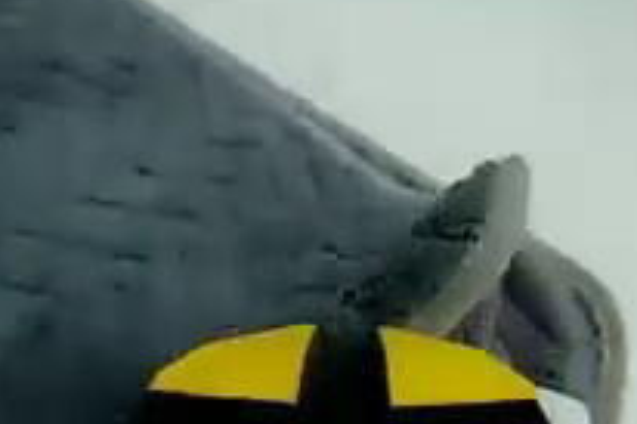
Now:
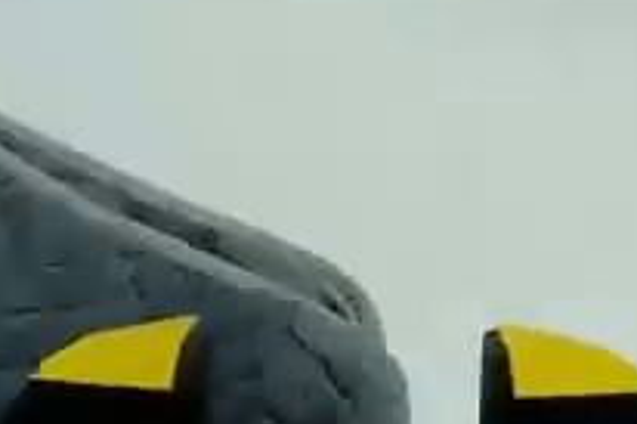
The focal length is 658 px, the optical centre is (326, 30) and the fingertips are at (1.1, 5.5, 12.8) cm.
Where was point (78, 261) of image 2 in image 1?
[380, 221]
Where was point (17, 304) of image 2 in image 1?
[327, 242]
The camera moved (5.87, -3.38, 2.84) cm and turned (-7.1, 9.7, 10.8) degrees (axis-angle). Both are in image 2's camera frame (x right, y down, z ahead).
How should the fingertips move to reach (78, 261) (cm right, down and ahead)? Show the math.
In image 1: (380, 221)
Lens distortion: too large to triangulate
Estimated depth ~ 16.5 cm
Right of the camera ~ -6.9 cm
Down from the camera ~ 6.4 cm
Offset = (right, down, depth) - fingertips = (-6.9, 6.4, 16.5) - (1.1, 5.5, 12.8) = (-8.0, 0.9, 3.7) cm
If I closed now, would that point be between the fingertips? no
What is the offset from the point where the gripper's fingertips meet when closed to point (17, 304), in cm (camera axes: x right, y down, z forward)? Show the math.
In image 1: (327, 242)
Lens distortion: too large to triangulate
Estimated depth ~ 14.7 cm
Right of the camera ~ -8.1 cm
Down from the camera ~ 7.2 cm
Offset = (right, down, depth) - fingertips = (-8.1, 7.2, 14.7) - (1.1, 5.5, 12.8) = (-9.2, 1.7, 1.9) cm
If I closed now, would that point be between the fingertips? no
